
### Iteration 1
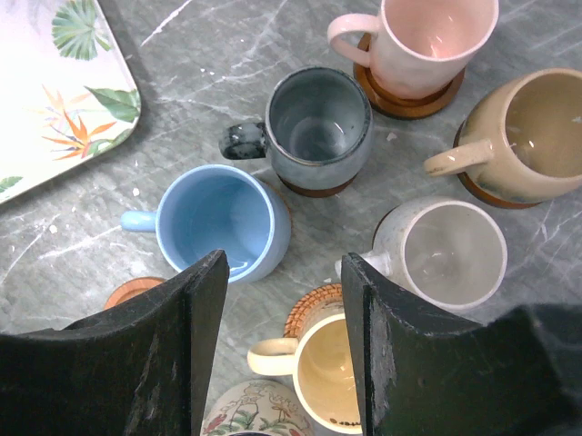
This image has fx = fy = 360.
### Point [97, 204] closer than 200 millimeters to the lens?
no


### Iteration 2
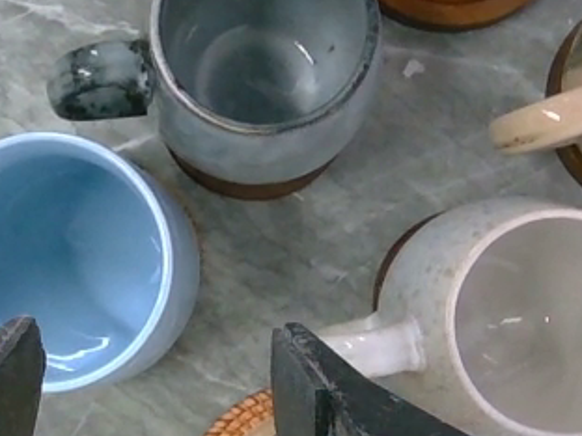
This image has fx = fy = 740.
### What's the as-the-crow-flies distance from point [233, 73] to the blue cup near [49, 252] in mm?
Around 118 millimeters.

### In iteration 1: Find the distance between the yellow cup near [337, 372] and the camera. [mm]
Depth: 328 millimeters.

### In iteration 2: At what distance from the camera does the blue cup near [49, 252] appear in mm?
I'd say 325 millimeters.

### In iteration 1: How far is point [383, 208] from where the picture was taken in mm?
The depth is 354 millimeters.

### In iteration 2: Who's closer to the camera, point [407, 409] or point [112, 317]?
It looks like point [407, 409] is nearer.

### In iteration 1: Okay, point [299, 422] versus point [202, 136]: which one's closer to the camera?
I'd say point [299, 422].

